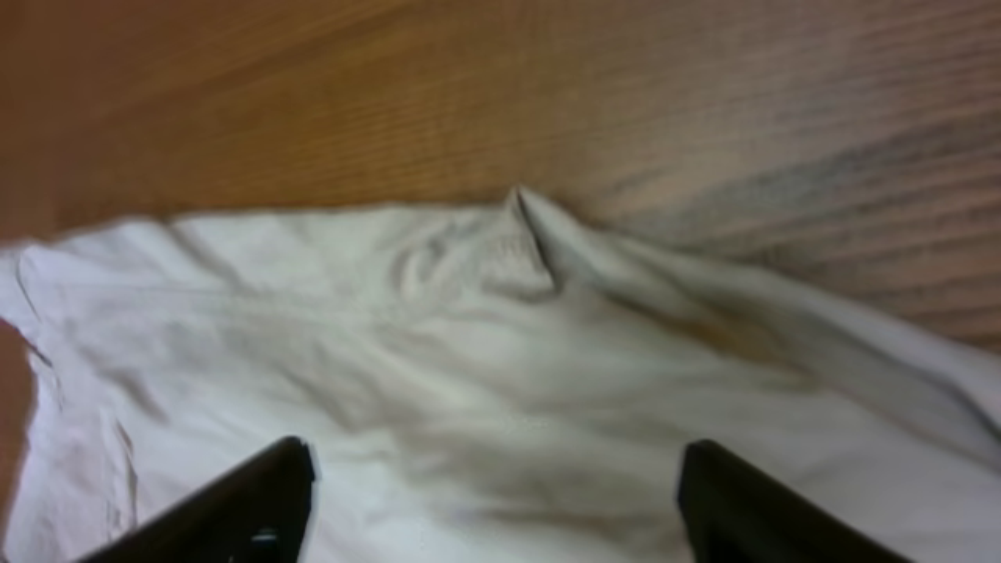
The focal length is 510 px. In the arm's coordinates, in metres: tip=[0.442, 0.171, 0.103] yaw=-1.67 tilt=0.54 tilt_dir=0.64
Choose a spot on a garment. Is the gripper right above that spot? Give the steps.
Garment: at (498, 354)
Spot straight below the gripper: (603, 361)
Gap right in the picture ≈ -0.043 m
Gap up in the picture ≈ 0.000 m
Picture right, in the arm's axes = (cos(yaw), sin(yaw)) = (cos(-1.67), sin(-1.67)) = (-0.099, -0.995)
Picture up, in the arm's axes = (-sin(yaw), cos(yaw)) = (0.995, -0.099)
Move = gap right * picture right + gap up * picture up = -0.043 * (-0.099, -0.995) + 0.000 * (0.995, -0.099) = (0.004, 0.043) m
Target = tip + move = (0.442, 0.171) + (0.004, 0.043) = (0.446, 0.214) m
Length of the move = sqrt(0.004^2 + 0.043^2) = 0.043 m
Lined up (within 0.02 m)? 0.043 >= 0.02, so no
